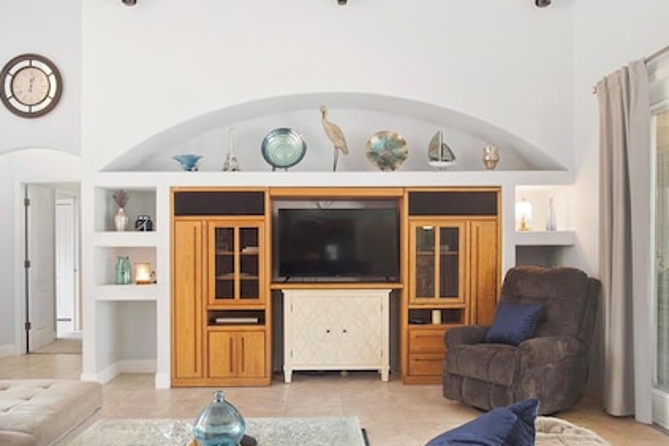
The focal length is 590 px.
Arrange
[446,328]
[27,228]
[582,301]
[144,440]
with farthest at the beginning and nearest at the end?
1. [27,228]
2. [446,328]
3. [582,301]
4. [144,440]

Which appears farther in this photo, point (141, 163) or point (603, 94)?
point (141, 163)

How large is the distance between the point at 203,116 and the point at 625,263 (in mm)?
3557

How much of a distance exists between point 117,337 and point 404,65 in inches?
145

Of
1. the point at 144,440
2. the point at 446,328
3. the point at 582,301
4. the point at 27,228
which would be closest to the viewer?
the point at 144,440

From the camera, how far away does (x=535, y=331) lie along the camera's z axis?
4352 millimetres

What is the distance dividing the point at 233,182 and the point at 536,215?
2.90m

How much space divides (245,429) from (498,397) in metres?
2.13

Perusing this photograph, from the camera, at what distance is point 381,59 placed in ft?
17.0

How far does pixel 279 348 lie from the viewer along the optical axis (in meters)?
5.63

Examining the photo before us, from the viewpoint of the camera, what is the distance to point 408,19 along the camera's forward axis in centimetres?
522

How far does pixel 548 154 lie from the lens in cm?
518

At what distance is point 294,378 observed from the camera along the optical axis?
17.4 feet

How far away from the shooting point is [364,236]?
543 cm

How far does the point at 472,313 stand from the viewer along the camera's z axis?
205 inches

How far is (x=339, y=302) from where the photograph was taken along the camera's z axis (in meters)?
5.23

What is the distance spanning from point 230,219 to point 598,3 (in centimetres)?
348

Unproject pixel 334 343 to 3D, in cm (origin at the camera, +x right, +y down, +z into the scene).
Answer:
(0, 109, 521)

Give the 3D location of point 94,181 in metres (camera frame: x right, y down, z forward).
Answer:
(-2.08, -0.36, 5.14)

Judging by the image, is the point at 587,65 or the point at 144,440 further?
the point at 587,65

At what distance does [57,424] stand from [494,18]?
459cm

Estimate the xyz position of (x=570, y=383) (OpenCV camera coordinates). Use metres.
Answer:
(1.65, 1.12, 4.02)

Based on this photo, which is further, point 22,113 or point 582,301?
point 22,113
